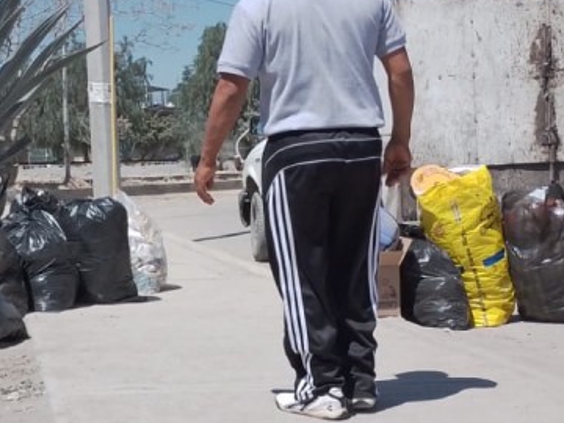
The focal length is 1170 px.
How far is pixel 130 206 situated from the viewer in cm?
869

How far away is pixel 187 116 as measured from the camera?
4373cm

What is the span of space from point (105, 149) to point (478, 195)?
6.63m

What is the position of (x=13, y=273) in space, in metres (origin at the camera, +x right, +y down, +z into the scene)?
(-1.72, 0.39, 7.34)

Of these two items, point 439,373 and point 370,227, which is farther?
point 439,373

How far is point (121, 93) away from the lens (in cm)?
4209

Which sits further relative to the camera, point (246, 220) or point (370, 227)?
point (246, 220)

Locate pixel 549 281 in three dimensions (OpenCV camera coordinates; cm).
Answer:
(167, 44, 756)

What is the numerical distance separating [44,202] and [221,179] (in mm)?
24813

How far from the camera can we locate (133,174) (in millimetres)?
38408

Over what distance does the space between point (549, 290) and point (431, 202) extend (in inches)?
36.6

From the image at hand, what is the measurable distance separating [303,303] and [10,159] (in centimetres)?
653

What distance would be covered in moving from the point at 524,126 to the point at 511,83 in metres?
0.32

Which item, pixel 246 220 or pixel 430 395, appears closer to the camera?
pixel 430 395

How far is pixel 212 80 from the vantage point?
155 ft

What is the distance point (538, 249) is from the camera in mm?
7543

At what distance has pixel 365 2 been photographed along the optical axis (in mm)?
4589

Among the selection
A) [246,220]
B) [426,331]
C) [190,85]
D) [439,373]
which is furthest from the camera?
[190,85]

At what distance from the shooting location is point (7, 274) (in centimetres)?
729

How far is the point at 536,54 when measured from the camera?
8859 mm

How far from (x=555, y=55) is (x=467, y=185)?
6.40 feet

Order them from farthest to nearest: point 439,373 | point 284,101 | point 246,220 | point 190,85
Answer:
point 190,85 → point 246,220 → point 439,373 → point 284,101

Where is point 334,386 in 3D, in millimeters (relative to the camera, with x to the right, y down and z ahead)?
(208, 694, 4657)
